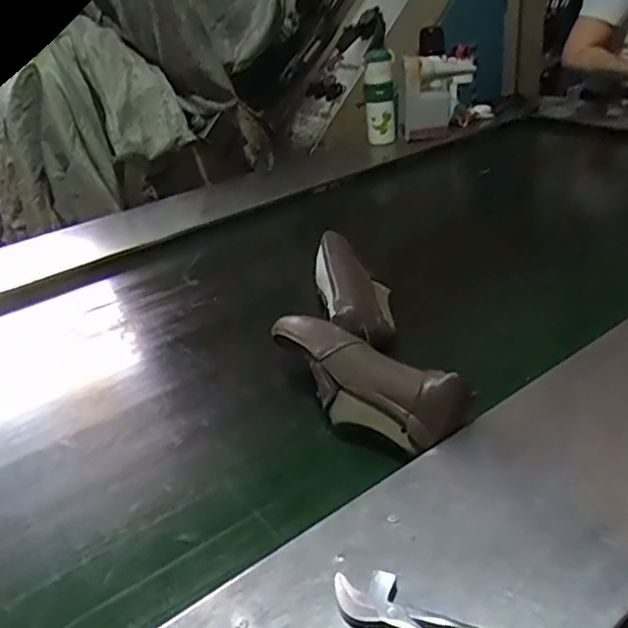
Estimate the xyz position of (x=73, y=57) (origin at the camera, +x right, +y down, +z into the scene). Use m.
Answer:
(-0.614, -0.655, 1.609)

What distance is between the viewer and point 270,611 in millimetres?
493

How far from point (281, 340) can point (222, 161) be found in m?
1.021

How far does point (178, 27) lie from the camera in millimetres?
1531

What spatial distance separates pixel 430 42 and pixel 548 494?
4.239 feet

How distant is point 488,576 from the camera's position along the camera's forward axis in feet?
1.647

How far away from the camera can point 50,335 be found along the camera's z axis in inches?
37.63

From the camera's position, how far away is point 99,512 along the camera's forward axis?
64.1cm

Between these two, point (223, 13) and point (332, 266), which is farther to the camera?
point (223, 13)

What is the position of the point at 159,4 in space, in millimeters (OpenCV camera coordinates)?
(-373, -746, 1519)

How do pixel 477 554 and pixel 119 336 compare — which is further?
pixel 119 336

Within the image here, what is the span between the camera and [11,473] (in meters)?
0.715

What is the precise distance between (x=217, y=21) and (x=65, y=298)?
3.248ft

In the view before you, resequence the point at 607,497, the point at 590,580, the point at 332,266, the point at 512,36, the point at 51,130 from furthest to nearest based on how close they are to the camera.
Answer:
the point at 512,36
the point at 51,130
the point at 332,266
the point at 607,497
the point at 590,580

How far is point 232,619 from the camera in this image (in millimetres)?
489

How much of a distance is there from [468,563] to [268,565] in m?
0.166

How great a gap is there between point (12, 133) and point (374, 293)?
1.285 m

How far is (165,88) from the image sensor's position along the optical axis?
62.55 inches

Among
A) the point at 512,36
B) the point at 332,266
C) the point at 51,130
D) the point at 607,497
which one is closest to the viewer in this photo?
the point at 607,497

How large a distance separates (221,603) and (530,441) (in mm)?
338

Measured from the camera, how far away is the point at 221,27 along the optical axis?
166.8cm

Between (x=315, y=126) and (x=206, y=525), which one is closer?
(x=206, y=525)

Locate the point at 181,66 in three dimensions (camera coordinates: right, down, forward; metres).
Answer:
(-0.335, -0.627, 1.597)
